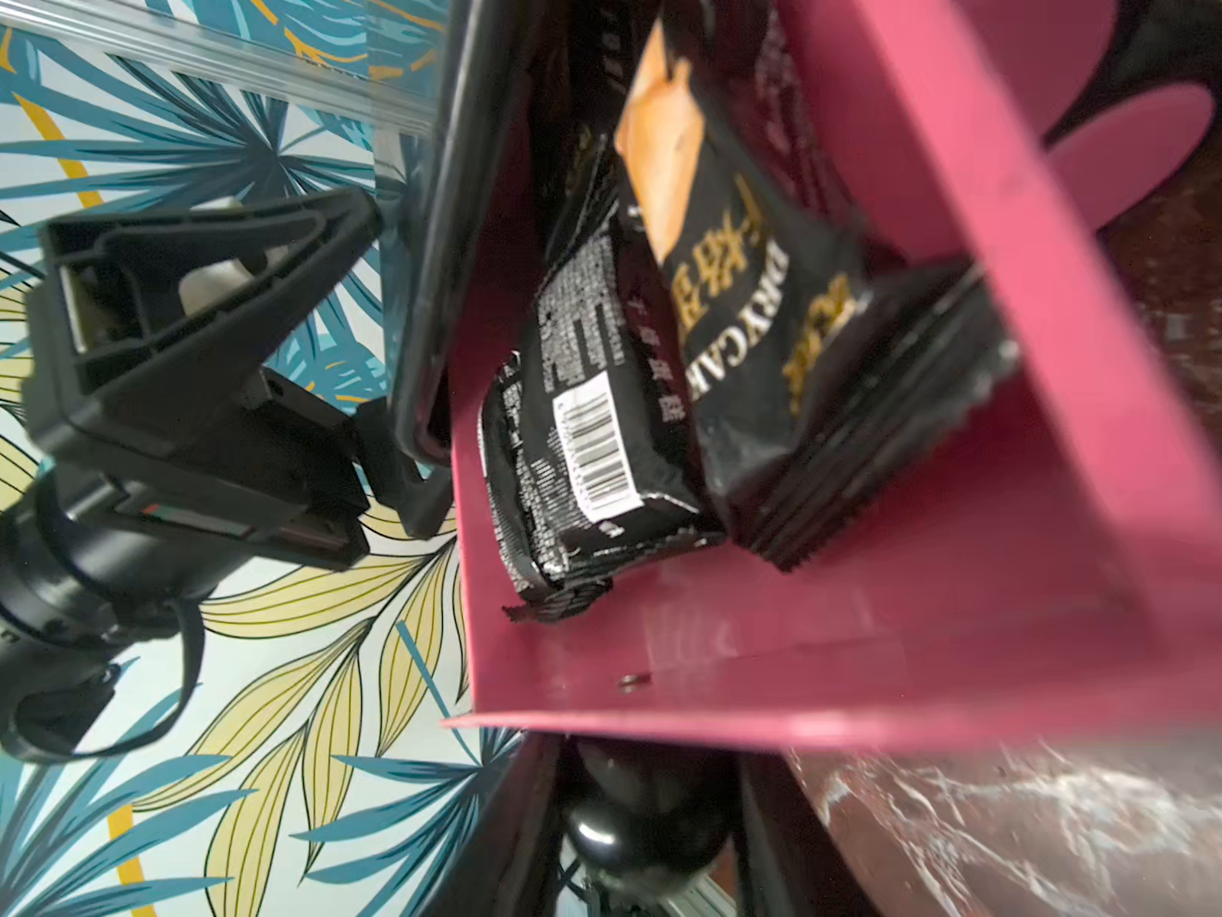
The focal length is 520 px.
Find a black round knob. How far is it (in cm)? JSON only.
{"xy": [636, 825], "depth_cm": 7.6}
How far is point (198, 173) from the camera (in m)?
0.55
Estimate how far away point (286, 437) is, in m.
0.20
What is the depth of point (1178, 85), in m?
0.11
